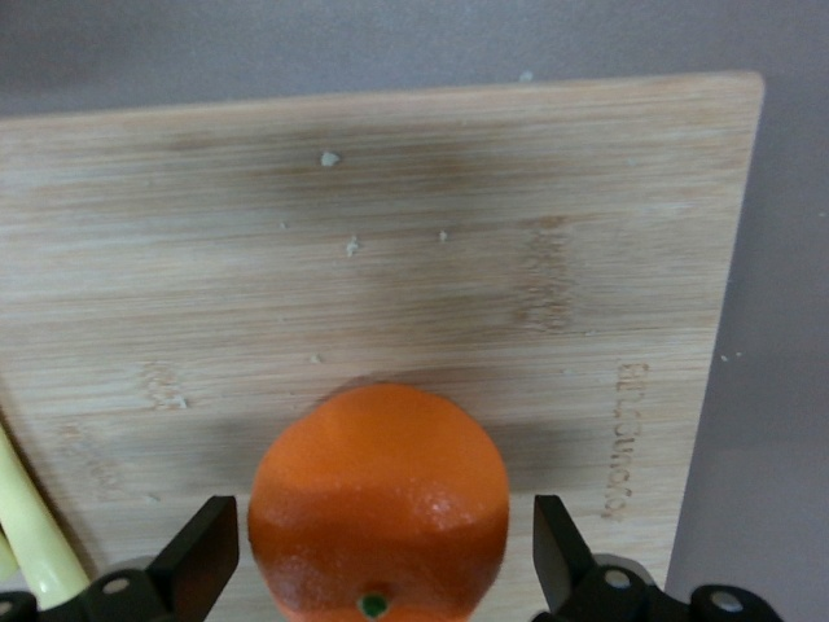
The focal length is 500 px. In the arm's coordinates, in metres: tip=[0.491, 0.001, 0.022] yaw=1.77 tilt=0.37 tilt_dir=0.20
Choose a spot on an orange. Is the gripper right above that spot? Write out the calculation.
Orange: pixel (378, 515)
Going straight down, the gripper lands at: (389, 474)
Offset right in the picture ≈ 0.000 m
Offset up in the picture ≈ 0.033 m (measured in the arm's xy plane; from this camera angle, the point appears below the landing spot)
Picture right, in the arm's axes = (cos(yaw), sin(yaw)) = (cos(1.77), sin(1.77)) = (-0.198, 0.980)
Picture up, in the arm's axes = (-sin(yaw), cos(yaw)) = (-0.980, -0.198)
Move = offset right × picture right + offset up × picture up = 0.000 × (-0.198, 0.980) + 0.033 × (-0.980, -0.198) = (-0.032, -0.007) m
Target = tip + move = (0.491, 0.001) + (-0.032, -0.007) = (0.459, -0.006) m
Length of the move = √((-0.032)² + (-0.007)²) = 0.033 m
Lined up (within 0.02 m)? 0.033 ≥ 0.02, so no
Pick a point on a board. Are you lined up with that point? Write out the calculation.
Board: pixel (511, 249)
Going straight down, the gripper lands at: (389, 474)
Offset right in the picture ≈ 0.039 m
Offset up in the picture ≈ 0.081 m
Picture right, in the arm's axes = (cos(yaw), sin(yaw)) = (cos(1.77), sin(1.77)) = (-0.198, 0.980)
Picture up, in the arm's axes = (-sin(yaw), cos(yaw)) = (-0.980, -0.198)
Move = offset right × picture right + offset up × picture up = 0.039 × (-0.198, 0.980) + 0.081 × (-0.980, -0.198) = (-0.087, 0.022) m
Target = tip + move = (0.491, 0.001) + (-0.087, 0.022) = (0.404, 0.023) m
Length of the move = √((-0.087)² + 0.022²) = 0.090 m
Lined up (within 0.02 m)? 0.090 ≥ 0.02, so no
